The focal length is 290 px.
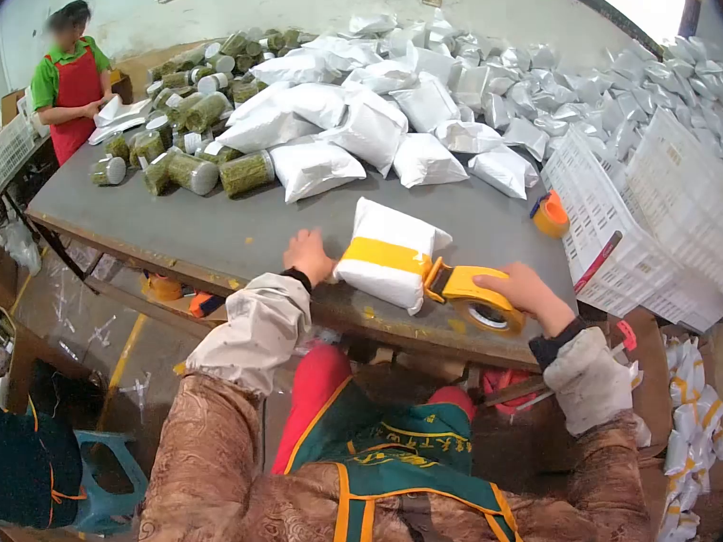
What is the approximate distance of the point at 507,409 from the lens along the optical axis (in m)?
1.02

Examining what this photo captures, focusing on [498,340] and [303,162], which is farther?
[303,162]

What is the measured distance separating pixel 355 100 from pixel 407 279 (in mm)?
467

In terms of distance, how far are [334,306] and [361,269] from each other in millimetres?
112

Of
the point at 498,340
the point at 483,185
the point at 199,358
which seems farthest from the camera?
the point at 483,185

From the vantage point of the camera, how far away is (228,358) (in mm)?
282

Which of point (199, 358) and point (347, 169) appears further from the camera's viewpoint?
point (347, 169)

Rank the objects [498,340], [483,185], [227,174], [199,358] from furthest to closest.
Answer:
[483,185]
[227,174]
[498,340]
[199,358]

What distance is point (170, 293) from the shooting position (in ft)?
2.82

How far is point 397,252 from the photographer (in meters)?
0.49

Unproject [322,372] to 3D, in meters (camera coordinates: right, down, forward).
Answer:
(-0.087, 0.228, 0.627)

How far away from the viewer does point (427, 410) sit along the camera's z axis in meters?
0.63

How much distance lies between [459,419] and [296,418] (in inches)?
14.89

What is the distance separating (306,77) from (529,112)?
969 mm

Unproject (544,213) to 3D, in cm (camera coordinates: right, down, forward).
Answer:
(51.5, -16.5, 69.6)

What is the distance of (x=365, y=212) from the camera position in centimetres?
55.5

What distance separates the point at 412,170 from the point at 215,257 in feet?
1.64

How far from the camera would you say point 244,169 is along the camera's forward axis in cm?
60.8

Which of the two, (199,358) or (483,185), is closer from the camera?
(199,358)

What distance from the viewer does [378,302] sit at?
1.707 feet

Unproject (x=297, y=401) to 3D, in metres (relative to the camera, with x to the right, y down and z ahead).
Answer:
(-0.141, 0.290, 0.594)

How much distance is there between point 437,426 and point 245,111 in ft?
3.01

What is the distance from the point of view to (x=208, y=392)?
24.7 cm
